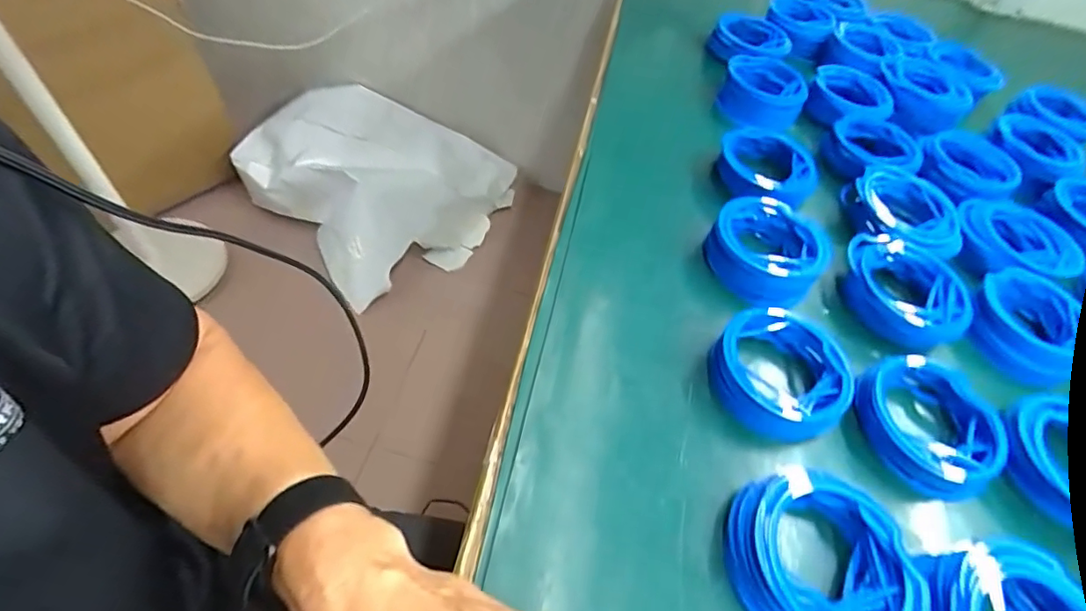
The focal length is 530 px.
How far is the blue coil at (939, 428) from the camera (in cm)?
40.3
